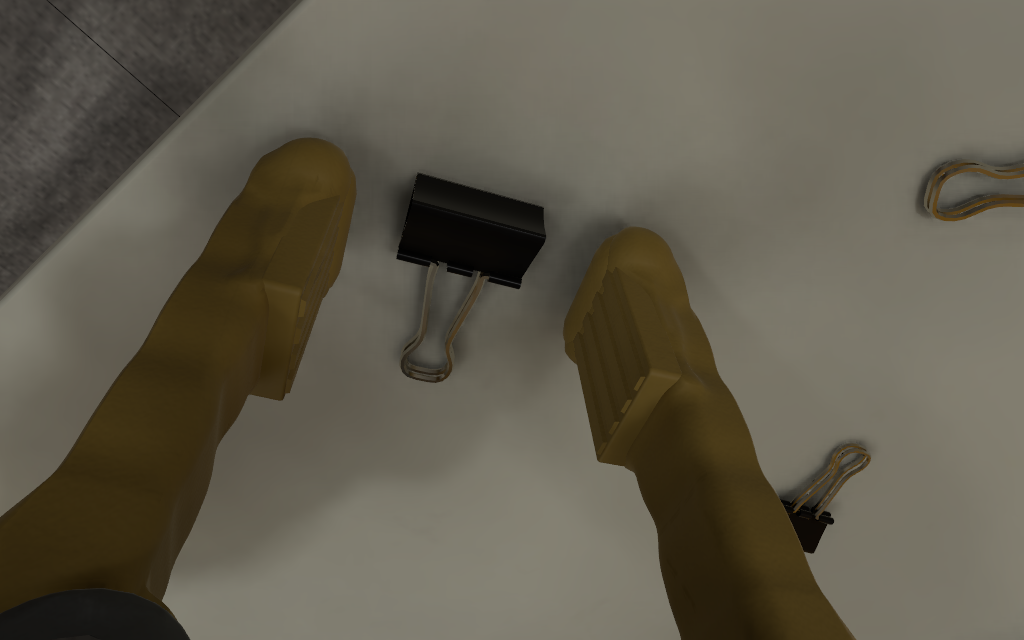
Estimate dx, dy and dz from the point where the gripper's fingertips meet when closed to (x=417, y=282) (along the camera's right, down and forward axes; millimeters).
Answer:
(-12, 4, 15)

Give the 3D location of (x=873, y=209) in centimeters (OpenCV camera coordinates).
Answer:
(7.4, -2.3, 14.3)

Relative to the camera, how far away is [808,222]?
0.474 ft

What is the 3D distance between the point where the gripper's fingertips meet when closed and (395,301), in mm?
26

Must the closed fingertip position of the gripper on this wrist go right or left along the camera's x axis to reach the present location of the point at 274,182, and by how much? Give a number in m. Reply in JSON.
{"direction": "left", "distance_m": 0.029}

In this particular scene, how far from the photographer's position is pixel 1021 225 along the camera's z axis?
5.79 inches

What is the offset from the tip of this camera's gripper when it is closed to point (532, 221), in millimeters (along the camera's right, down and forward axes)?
(12, -7, 0)

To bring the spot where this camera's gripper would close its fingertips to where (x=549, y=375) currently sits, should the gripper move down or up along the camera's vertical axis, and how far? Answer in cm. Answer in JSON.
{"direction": "down", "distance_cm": 2.6}

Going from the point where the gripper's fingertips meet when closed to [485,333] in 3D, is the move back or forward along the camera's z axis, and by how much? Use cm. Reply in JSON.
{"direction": "forward", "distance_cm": 2.4}

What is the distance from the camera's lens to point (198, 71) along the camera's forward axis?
84.2 cm

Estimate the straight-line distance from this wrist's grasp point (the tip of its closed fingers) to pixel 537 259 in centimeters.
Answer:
1.9

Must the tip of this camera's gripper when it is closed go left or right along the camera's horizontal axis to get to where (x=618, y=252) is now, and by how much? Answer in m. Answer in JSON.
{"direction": "right", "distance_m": 0.028}

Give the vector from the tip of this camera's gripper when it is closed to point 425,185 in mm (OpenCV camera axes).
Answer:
(-8, -13, -3)

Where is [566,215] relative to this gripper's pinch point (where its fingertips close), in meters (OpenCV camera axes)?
(0.019, -0.009, 0.006)

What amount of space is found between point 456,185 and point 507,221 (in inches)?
0.50

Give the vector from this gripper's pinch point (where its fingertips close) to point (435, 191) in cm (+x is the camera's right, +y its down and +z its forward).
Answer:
(-0.6, -1.2, -0.3)

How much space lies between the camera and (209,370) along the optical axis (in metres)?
0.08

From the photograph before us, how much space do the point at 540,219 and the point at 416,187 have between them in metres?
0.03

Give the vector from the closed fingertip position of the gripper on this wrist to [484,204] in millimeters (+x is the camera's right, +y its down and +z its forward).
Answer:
(3, -10, -1)
